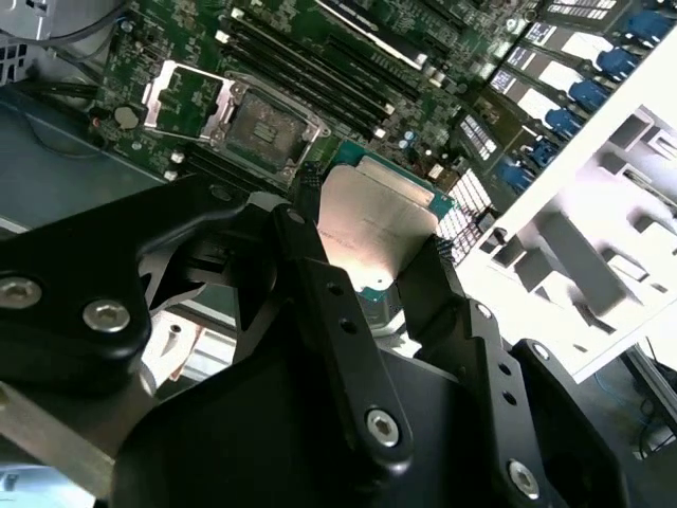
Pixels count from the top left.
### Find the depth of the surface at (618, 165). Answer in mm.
386 millimetres

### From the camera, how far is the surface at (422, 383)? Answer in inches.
3.3 inches

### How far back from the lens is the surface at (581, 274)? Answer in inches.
14.6 inches

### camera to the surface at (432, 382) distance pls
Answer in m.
0.086 metres

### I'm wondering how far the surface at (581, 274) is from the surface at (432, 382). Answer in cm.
34.8 centimetres

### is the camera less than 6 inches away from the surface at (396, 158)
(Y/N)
N

